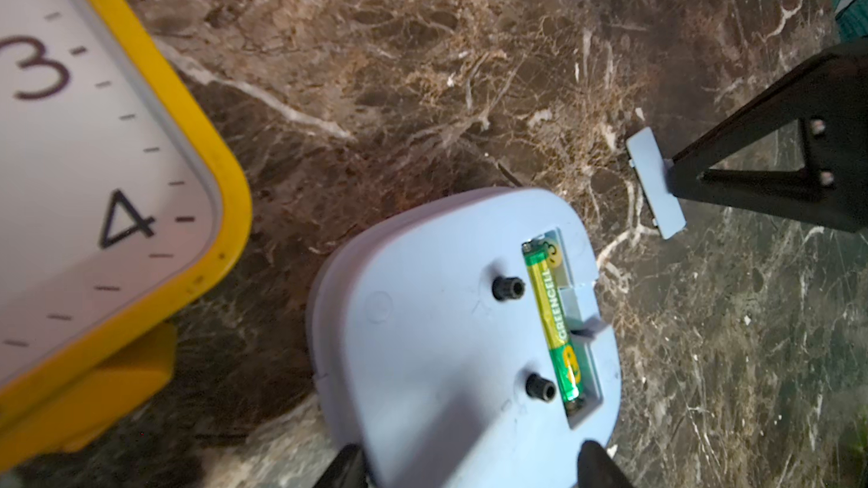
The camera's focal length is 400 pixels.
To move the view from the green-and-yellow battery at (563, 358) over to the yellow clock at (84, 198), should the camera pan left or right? left
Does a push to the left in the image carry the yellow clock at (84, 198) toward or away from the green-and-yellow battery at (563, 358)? away from
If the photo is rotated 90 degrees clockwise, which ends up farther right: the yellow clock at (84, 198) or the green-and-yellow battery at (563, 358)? the yellow clock
